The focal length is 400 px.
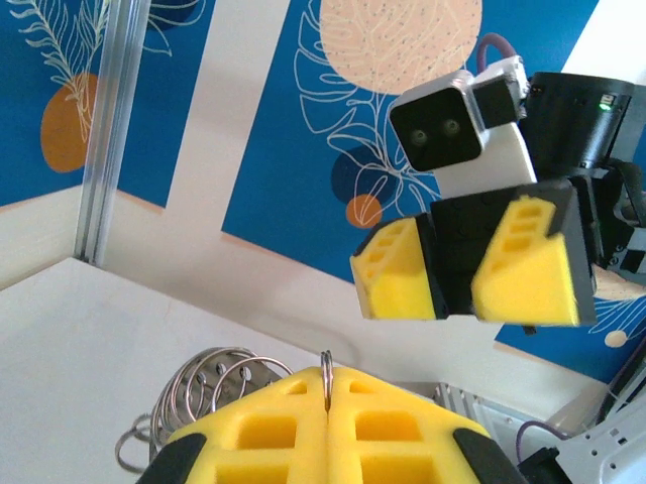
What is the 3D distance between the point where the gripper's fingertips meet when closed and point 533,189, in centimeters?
14.3

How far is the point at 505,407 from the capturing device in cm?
75.6

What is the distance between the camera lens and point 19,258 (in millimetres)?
608

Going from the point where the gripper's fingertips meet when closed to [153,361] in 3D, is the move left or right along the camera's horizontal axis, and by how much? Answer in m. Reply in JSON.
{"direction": "left", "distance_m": 0.242}

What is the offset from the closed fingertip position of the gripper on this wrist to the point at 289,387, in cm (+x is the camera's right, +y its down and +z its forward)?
(-0.9, -0.5, -1.3)

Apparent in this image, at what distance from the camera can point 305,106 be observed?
64.1cm

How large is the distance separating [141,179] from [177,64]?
0.212m

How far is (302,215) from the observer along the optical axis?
69.8 cm

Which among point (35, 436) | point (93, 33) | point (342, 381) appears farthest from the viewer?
point (93, 33)

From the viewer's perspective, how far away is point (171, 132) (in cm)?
68.2

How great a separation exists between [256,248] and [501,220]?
0.569m

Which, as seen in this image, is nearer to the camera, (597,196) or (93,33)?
(597,196)

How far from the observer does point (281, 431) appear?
0.236 feet

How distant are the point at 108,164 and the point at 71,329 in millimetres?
296

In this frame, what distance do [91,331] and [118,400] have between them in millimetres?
137

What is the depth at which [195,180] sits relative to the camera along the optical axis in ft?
2.309

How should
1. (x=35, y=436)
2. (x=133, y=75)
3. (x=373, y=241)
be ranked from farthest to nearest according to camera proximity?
1. (x=133, y=75)
2. (x=35, y=436)
3. (x=373, y=241)

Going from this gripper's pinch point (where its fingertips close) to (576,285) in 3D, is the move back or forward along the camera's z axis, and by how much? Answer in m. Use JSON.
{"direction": "forward", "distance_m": 0.052}

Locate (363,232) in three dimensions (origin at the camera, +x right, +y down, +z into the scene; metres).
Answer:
(0.070, -0.016, 0.694)

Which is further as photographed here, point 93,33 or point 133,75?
point 133,75

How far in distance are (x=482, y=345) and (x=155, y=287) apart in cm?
63.7

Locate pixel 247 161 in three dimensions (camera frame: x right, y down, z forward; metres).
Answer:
(-0.130, -0.136, 0.681)

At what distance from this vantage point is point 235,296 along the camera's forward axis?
76.5 centimetres

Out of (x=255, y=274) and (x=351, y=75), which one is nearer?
(x=351, y=75)

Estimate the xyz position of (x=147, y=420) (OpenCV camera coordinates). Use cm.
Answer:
(-21.2, 21.7, 47.6)

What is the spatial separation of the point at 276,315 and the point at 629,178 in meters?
0.615

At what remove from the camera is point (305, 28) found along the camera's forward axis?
0.605 meters
